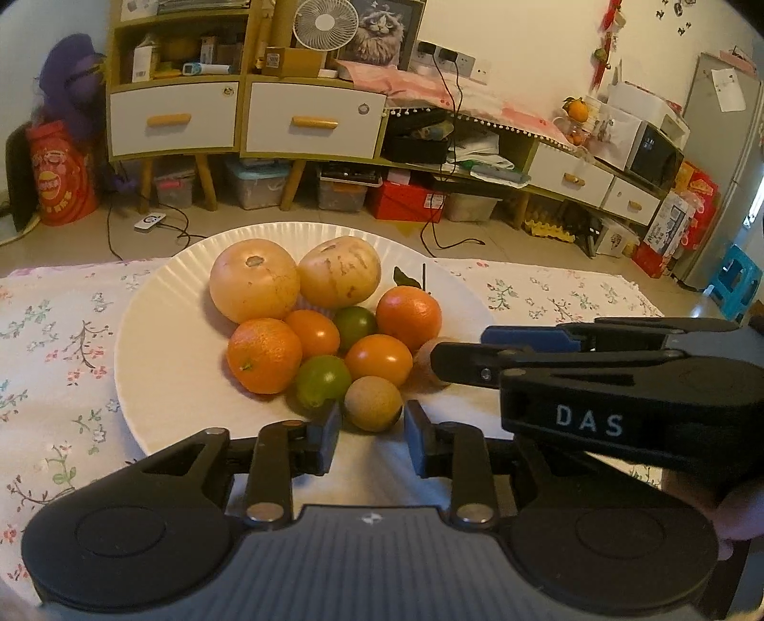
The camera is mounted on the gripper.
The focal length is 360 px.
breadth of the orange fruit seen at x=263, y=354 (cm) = 3.7
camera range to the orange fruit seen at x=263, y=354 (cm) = 16.1
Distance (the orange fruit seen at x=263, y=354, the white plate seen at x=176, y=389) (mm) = 46
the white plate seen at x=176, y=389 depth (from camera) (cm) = 14.6
